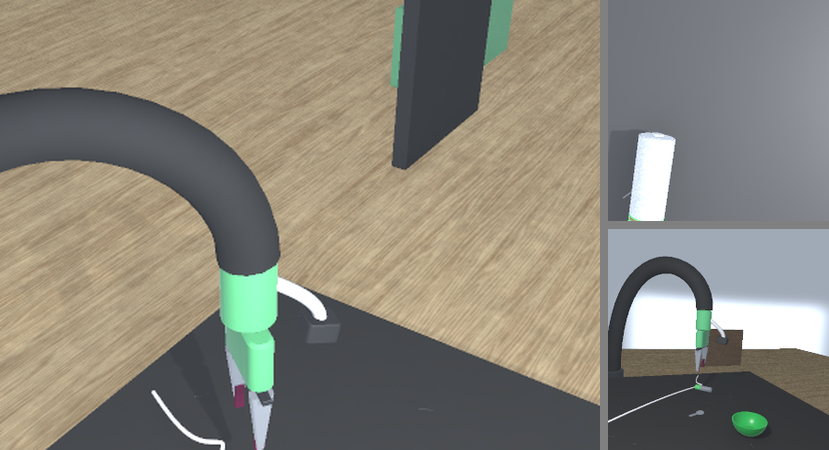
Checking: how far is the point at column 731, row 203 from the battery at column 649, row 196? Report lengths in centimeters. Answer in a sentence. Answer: Measured point to point, the point at column 731, row 203 and the battery at column 649, row 196 are 4.8 centimeters apart.
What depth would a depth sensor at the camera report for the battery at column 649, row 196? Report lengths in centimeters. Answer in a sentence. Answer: From the lens, the battery at column 649, row 196 is about 17.3 centimeters away.
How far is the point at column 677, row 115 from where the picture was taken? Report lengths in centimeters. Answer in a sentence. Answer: The estimated depth of the point at column 677, row 115 from the camera is 18.9 centimeters.
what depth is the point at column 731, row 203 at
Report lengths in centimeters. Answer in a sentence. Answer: The depth of the point at column 731, row 203 is 19.7 centimeters.
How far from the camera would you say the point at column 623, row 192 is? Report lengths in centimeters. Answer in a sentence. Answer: In this image, the depth of the point at column 623, row 192 is roughly 18.9 centimeters.
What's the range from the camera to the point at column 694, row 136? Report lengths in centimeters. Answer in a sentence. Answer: The point at column 694, row 136 appears at a camera distance of 19.1 centimeters.
